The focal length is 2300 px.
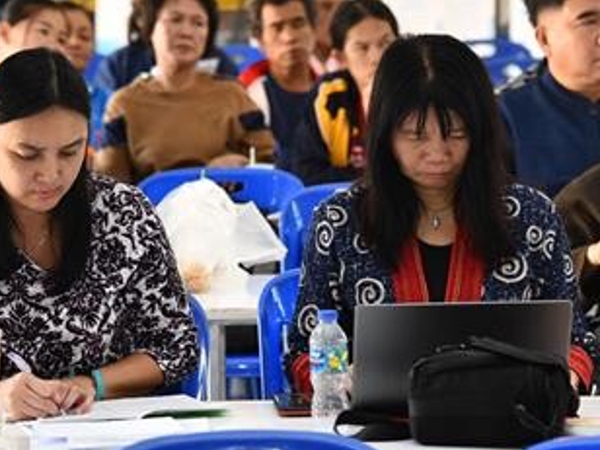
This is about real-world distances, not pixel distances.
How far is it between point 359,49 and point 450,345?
11.7 ft

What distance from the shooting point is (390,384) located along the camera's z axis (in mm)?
3704

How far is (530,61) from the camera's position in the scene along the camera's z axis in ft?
36.7

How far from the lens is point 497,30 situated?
1376 cm

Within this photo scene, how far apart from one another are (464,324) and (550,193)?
2320 millimetres

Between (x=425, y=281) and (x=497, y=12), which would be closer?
(x=425, y=281)

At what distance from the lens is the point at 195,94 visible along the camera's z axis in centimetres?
757

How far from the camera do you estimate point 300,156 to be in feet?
23.2

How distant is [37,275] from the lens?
13.4 feet

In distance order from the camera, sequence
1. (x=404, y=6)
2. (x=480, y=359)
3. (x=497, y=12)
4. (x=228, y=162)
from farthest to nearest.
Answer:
(x=497, y=12)
(x=404, y=6)
(x=228, y=162)
(x=480, y=359)

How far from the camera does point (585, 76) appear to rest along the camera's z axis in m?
5.99

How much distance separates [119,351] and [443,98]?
29.3 inches

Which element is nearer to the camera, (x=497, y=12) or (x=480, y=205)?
(x=480, y=205)

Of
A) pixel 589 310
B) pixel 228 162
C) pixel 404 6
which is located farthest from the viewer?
pixel 404 6

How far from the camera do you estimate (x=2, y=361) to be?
4.04 meters

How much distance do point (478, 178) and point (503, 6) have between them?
33.2 ft

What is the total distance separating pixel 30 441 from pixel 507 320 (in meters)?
0.78

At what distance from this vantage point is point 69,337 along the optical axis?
4.09 m

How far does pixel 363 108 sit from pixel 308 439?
4032mm

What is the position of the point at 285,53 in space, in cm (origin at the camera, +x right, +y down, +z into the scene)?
(-5, -62, 827)

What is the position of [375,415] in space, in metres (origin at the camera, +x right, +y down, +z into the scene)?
(0.12, 0.31, 3.72)

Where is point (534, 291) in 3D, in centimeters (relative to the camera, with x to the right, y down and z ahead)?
(43, 12, 417)

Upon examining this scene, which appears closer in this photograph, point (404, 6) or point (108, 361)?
point (108, 361)
